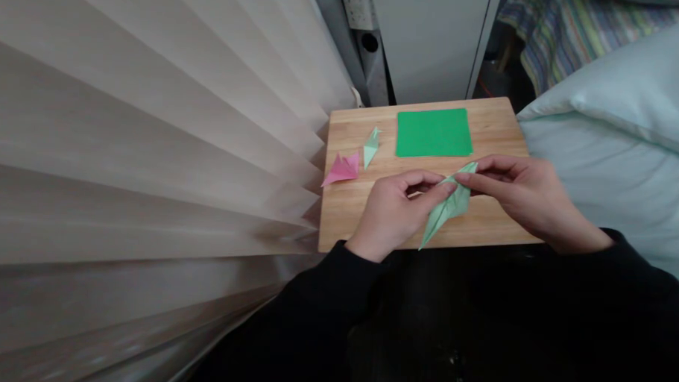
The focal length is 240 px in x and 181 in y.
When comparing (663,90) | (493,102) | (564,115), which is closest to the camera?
(663,90)

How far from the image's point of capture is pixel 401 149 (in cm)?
46.1

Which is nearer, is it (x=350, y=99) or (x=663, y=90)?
(x=663, y=90)

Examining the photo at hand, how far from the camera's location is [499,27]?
823mm

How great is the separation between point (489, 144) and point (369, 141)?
9.61 inches

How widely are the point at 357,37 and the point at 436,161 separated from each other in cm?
61.0

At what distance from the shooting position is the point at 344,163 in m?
0.447

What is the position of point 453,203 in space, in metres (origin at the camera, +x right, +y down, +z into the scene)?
(0.120, 0.019, 0.233)

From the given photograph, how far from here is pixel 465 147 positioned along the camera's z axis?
41.4cm

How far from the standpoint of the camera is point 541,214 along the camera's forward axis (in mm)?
159

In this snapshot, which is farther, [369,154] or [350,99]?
[350,99]

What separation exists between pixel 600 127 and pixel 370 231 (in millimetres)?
436

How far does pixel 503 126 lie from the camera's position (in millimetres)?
407

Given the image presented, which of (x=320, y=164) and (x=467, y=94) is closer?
(x=320, y=164)

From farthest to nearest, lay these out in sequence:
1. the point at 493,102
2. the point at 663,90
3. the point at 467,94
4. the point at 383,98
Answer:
the point at 383,98
the point at 467,94
the point at 493,102
the point at 663,90

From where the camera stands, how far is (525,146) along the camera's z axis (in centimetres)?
37.4

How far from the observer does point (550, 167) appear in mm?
169

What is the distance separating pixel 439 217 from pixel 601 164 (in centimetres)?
32.2

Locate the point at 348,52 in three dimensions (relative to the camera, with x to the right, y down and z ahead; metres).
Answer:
(0.026, -0.555, 0.705)

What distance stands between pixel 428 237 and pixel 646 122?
1.176 feet

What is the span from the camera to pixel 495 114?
42.3 centimetres

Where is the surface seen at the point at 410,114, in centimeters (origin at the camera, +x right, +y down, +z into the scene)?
(15.0, -21.9, 48.2)

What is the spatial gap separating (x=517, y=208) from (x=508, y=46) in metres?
1.195
